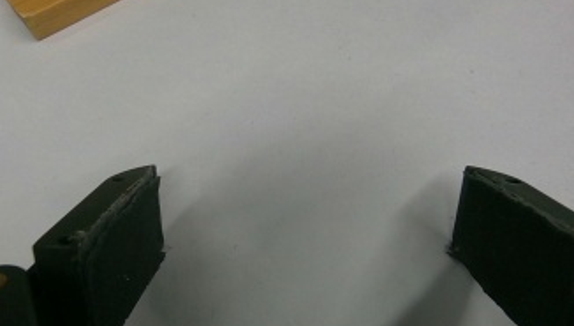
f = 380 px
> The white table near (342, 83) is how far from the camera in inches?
5.2 inches.
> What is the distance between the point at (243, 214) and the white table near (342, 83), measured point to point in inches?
2.3 inches.
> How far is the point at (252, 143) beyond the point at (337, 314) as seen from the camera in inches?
0.9 inches.
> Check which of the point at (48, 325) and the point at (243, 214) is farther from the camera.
The point at (243, 214).
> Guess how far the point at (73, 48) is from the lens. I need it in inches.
5.4 inches.
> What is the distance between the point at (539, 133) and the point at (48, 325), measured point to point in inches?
5.6 inches.
